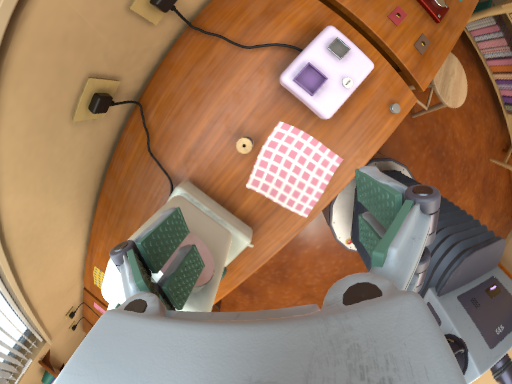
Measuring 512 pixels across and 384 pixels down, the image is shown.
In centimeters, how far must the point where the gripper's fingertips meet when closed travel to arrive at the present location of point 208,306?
18.0

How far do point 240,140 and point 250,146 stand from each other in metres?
0.022

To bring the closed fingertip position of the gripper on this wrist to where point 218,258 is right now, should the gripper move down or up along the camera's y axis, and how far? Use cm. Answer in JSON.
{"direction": "down", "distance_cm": 8.7}

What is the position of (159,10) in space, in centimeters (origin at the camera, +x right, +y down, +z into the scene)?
(-16.1, -30.2, 21.6)

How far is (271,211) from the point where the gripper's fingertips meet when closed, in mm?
335

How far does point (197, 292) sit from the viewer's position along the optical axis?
0.236 meters

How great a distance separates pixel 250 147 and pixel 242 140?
20 mm

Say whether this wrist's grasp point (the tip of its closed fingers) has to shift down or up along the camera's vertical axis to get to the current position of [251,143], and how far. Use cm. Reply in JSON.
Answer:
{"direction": "up", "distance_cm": 11.0}

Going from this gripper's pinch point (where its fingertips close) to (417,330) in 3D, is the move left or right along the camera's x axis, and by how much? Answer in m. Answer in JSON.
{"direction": "right", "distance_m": 0.015}

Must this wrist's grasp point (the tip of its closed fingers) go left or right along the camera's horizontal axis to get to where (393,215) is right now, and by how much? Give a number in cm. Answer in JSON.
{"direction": "right", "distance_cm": 4.7}

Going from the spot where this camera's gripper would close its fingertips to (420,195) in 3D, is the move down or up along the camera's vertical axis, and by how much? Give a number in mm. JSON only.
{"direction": "up", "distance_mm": 20}

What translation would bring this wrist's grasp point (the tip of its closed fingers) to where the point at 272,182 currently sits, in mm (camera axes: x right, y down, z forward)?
(26, -41, 308)

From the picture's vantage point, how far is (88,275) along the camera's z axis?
25.55 inches

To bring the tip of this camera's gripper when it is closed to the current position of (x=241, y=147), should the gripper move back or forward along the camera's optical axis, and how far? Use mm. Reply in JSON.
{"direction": "forward", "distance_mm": 244}

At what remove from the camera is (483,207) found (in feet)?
3.806

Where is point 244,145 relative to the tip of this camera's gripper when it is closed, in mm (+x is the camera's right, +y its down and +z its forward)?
(-32, -112, 265)

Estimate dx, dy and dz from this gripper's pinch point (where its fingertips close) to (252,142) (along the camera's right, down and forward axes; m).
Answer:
(-0.017, -0.118, 0.264)

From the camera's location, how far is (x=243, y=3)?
297 mm

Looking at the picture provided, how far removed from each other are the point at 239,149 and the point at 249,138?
0.033 meters

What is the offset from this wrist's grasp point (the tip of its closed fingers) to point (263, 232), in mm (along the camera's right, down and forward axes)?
(8, 76, 354)
